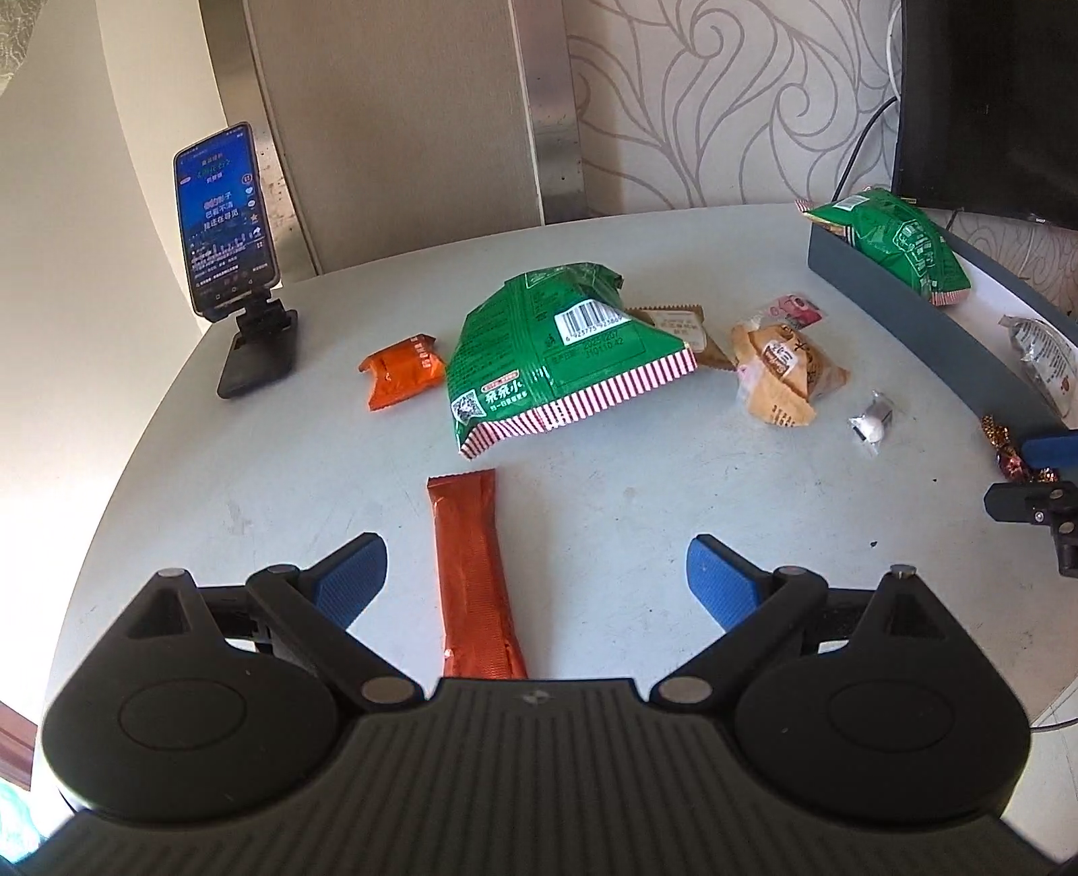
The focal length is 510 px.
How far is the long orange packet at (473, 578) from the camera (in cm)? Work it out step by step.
True span ≈ 2.7 cm
Edges: (437, 583), (504, 574)
Span in pixels = √((504 − 437)² + (583 − 574)²) = 68 px
Depth = focal length × true span / span in pixels = 510 × 2.7 / 68 = 20.2 cm
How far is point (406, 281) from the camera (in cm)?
43.4
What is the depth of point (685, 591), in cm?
18.4
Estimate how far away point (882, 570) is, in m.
0.171
